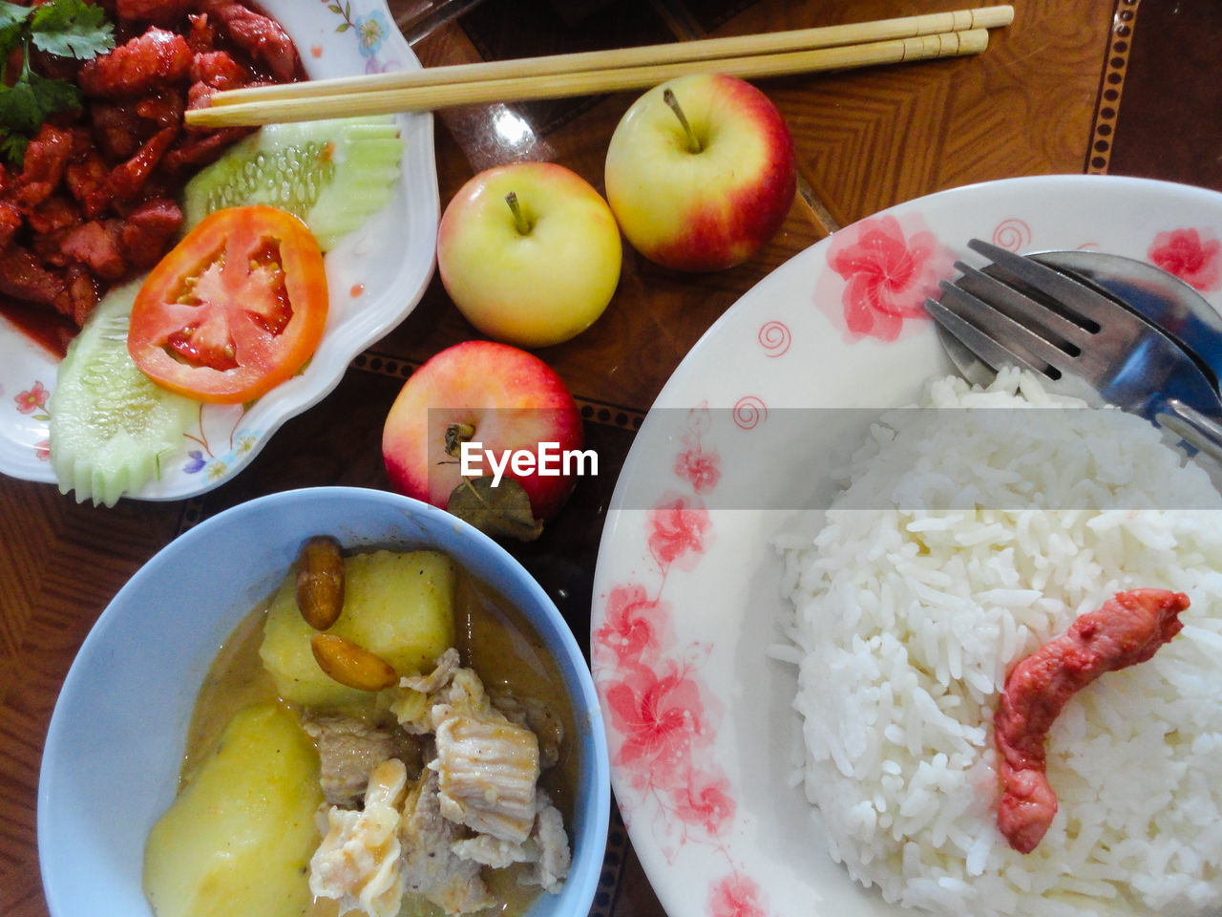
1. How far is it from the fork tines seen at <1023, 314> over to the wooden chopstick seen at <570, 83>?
The wooden chopstick seen at <570, 83> lies at a distance from the fork tines seen at <1023, 314> of about 0.137 m.
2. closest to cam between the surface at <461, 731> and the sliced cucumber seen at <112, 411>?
Of the surface at <461, 731> and the sliced cucumber seen at <112, 411>, the camera is closer to the surface at <461, 731>.
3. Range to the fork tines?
In this image, the depth of the fork tines is roughly 0.258 m.
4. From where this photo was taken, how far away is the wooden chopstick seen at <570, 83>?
The depth of the wooden chopstick seen at <570, 83> is 0.290 m.
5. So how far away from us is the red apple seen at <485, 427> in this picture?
The estimated depth of the red apple seen at <485, 427> from the camera is 0.270 m.
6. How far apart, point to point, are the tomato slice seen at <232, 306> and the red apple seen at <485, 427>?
Going straight from the tomato slice seen at <232, 306> to the red apple seen at <485, 427> covers 0.081 m.
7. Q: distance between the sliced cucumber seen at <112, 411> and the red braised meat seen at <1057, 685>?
The segment joining the sliced cucumber seen at <112, 411> and the red braised meat seen at <1057, 685> has a length of 0.253 m.
